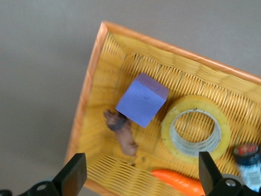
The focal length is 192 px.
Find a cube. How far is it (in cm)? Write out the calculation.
Position in the image: (142, 100)
Opposite edges: (130, 119), (156, 80)
Apparent size = √((156 − 130)² + (119 − 80)²) = 47 px
Physical size ≈ 8.0 cm
Distance = focal length × physical size ÷ apparent size = 192 × 8.0 ÷ 47 = 32.7 cm
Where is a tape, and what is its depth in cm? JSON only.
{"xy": [196, 126], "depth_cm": 36.0}
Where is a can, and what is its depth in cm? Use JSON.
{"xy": [251, 164], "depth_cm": 30.5}
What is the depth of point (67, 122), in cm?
40.5
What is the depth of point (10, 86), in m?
0.416
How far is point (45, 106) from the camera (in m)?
0.409
